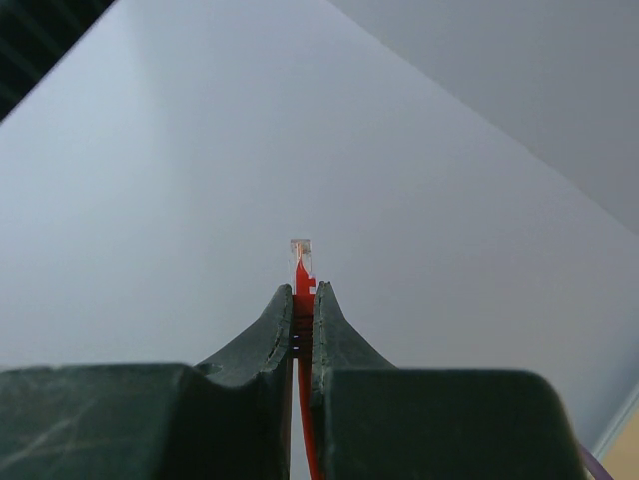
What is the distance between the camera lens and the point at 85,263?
53.9cm

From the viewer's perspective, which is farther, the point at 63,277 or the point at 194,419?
the point at 63,277

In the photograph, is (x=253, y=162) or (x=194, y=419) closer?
(x=194, y=419)

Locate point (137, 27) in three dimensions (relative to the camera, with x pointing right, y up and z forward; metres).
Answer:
(-0.265, 0.310, 0.562)

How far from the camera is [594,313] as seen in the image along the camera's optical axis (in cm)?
54.2

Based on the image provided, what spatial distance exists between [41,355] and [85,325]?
2.87 inches

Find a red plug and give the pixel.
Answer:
[302, 262]

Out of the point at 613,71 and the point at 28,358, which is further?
the point at 28,358

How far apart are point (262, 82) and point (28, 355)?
496 millimetres

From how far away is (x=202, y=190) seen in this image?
54.7cm

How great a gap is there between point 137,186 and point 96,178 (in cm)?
5.9

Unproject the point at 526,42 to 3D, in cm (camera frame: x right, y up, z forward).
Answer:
(22.6, 22.1, 43.0)

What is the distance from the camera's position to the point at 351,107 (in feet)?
1.842

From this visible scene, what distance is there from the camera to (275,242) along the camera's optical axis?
1.786 ft

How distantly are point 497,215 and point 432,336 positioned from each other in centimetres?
19.2

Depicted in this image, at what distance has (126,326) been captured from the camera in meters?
0.532

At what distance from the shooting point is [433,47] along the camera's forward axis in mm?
520

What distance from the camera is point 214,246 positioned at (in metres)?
0.540
